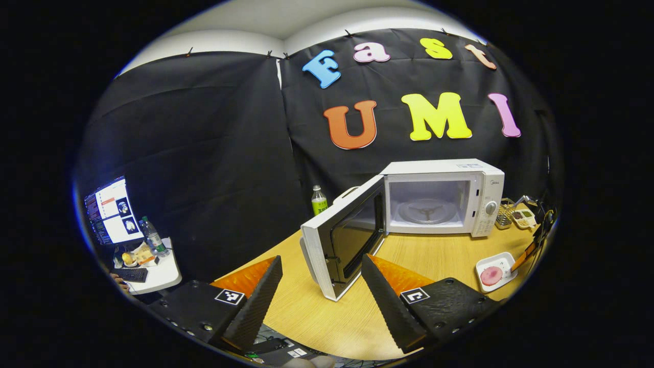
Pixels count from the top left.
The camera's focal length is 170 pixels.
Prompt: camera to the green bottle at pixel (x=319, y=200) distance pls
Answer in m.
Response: It's roughly 0.609m from the lens.

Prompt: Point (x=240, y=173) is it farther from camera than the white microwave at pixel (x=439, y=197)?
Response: yep

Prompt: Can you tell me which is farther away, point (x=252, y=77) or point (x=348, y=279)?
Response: Point (x=252, y=77) is farther.

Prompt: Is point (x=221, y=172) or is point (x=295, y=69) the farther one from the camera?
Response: Farther: point (x=295, y=69)

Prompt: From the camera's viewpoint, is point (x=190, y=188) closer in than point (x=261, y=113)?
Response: yep

